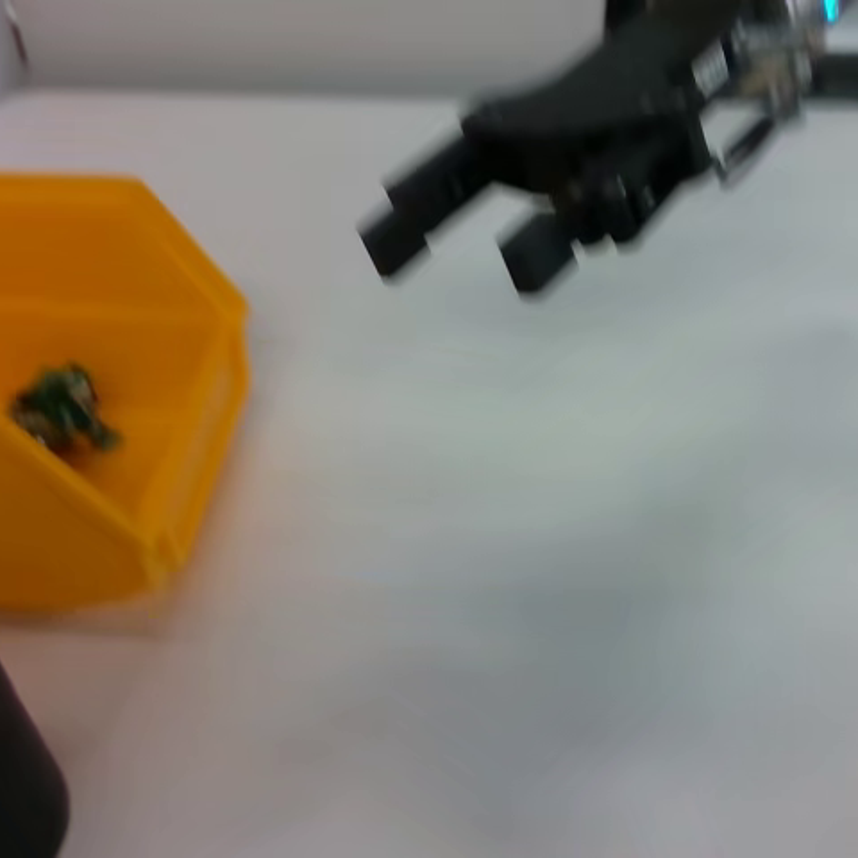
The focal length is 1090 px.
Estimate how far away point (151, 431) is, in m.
0.48
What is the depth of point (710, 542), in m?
0.44
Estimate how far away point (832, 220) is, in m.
0.61
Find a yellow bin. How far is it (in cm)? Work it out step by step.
Pixel: (56, 272)
Endpoints: (89, 179), (89, 603)
Span in pixels = 603 - 179 = 424 px
True span ≈ 16.2 cm
Depth = focal length * true span / span in pixels = 1090 * 16.2 / 424 = 41.6 cm
